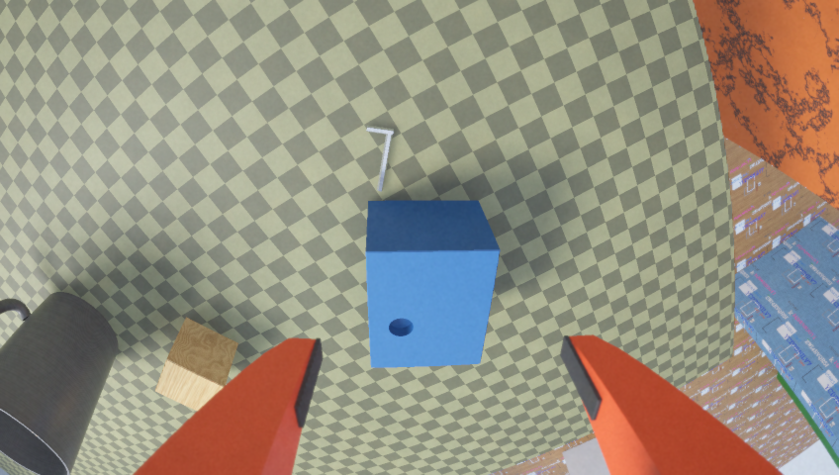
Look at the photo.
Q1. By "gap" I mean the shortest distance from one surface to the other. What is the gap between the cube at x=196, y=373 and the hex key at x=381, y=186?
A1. 16.7 cm

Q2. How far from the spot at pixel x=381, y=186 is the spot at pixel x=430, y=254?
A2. 5.9 cm

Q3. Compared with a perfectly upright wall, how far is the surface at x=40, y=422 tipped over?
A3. 2 degrees

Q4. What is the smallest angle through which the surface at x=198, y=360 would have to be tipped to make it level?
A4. 90 degrees

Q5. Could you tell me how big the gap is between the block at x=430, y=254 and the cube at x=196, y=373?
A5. 11.0 cm

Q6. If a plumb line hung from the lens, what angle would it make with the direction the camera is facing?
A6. 31 degrees

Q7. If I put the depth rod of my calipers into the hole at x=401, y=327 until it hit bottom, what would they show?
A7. 0.7 cm

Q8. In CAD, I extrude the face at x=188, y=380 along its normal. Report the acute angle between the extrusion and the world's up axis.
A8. 0 degrees

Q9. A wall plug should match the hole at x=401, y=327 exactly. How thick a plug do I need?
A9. 1.4 cm

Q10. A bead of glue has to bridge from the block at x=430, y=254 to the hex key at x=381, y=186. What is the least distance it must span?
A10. 0.7 cm

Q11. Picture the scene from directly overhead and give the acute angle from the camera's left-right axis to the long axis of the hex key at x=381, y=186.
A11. 79 degrees

